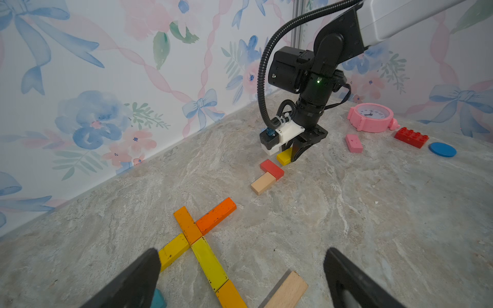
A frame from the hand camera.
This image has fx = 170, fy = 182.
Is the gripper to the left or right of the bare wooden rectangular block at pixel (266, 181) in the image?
Left
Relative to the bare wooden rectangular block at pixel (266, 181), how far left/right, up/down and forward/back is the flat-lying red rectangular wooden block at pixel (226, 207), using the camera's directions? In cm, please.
Left 9.2 cm / down 4.8 cm / back 3.9 cm
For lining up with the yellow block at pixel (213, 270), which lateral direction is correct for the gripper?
Left
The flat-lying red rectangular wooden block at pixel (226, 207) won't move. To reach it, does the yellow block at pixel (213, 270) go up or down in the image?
Up
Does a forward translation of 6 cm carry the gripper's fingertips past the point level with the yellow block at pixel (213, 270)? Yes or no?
No
